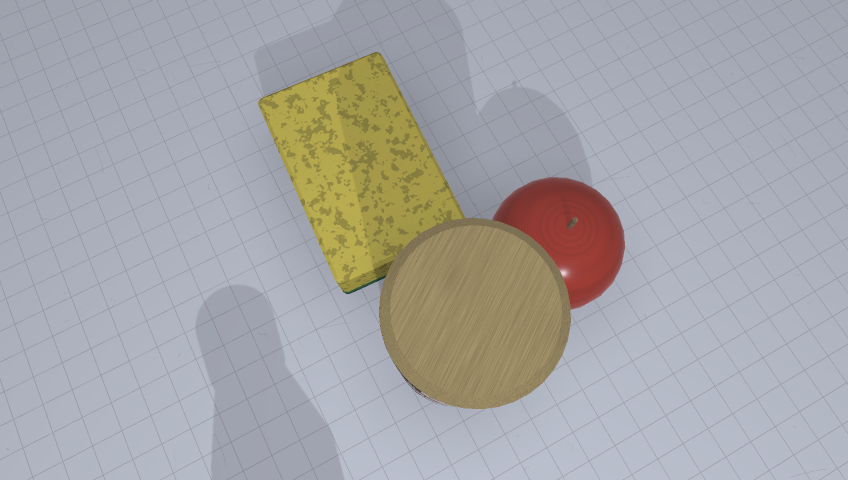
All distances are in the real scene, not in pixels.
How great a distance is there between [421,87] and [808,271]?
0.244 m

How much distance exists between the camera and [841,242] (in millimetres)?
332

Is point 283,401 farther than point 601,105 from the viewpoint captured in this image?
No

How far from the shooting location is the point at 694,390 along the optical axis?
31.0 centimetres

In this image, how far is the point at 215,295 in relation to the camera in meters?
0.321

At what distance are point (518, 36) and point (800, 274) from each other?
214mm

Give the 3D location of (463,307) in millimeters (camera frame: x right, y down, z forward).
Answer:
(13, 23, 198)

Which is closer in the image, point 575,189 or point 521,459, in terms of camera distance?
point 575,189

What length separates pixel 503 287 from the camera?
0.655ft

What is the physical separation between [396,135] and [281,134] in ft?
0.200

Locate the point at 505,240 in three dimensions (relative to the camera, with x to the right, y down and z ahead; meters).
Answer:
(0.028, 0.000, 0.204)

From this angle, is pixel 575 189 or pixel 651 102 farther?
pixel 651 102

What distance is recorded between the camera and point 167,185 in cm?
33.8

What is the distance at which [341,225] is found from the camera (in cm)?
29.7

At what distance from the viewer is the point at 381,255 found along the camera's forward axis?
293 mm

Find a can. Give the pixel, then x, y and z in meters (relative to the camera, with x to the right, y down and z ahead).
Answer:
(474, 314), at (0.017, 0.025, 0.197)

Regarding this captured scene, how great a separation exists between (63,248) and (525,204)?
0.837ft

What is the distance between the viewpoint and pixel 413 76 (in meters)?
0.358
